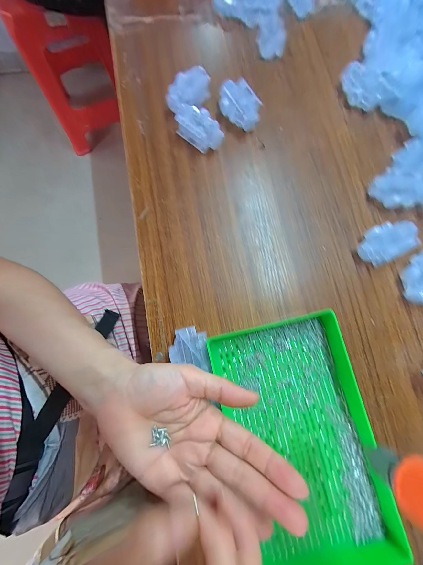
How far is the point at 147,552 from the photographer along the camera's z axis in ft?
0.397

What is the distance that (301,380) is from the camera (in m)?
0.260

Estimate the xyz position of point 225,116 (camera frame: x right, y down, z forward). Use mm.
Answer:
(22, -249, 333)

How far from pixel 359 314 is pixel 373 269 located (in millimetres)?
64

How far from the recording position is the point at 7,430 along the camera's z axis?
24.1 centimetres

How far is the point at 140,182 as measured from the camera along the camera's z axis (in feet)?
1.016

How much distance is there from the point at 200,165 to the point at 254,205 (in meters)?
0.097

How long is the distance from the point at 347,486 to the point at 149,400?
0.244m

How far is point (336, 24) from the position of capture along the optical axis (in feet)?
1.182

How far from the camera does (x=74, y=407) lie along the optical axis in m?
0.295

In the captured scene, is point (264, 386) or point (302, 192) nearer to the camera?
point (264, 386)

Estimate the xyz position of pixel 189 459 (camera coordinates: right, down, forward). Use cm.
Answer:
(-1.7, 13.6, 17.1)

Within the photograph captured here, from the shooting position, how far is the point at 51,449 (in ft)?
0.887

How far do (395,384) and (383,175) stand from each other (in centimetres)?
27.3

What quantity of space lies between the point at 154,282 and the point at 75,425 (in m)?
0.217

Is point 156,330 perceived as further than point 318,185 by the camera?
No

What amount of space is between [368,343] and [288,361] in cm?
10.9

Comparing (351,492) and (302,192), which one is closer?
(351,492)

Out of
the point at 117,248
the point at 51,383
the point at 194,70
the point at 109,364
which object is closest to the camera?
the point at 109,364

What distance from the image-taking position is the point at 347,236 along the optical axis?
307 millimetres

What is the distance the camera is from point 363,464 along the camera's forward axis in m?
0.242

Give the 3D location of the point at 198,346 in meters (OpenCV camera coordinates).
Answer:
(-0.015, 0.072, 0.251)

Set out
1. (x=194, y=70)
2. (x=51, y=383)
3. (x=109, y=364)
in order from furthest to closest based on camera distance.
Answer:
1. (x=194, y=70)
2. (x=51, y=383)
3. (x=109, y=364)
